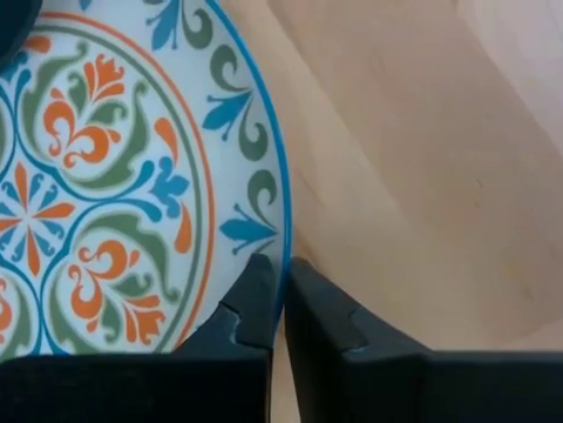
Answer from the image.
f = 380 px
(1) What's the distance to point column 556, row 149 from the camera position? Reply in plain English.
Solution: Estimated at 4.1 in.
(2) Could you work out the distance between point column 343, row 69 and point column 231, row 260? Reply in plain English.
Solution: It comes to 2.6 in.
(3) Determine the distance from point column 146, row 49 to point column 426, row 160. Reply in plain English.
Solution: 3.7 in or so.
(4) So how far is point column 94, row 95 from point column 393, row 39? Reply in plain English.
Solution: Somewhere around 3.8 in.
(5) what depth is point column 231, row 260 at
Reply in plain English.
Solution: The camera is 4.6 in from point column 231, row 260.
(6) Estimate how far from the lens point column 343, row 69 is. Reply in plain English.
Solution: About 4.5 in.
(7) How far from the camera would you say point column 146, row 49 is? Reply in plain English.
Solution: That's 4.8 in.
